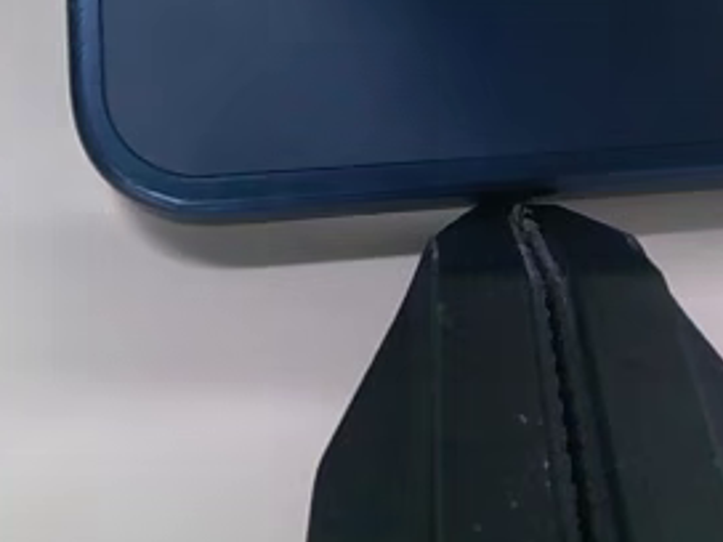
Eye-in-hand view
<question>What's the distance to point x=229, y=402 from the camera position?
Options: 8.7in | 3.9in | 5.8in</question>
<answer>3.9in</answer>
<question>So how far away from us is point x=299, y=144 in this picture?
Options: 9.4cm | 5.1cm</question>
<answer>9.4cm</answer>
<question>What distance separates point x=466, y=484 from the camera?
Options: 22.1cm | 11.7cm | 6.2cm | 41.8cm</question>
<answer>6.2cm</answer>
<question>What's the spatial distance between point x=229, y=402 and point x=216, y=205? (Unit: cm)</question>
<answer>1.9cm.</answer>
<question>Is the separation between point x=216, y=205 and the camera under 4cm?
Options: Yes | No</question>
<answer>No</answer>
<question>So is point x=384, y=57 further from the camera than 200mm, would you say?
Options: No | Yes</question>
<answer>No</answer>
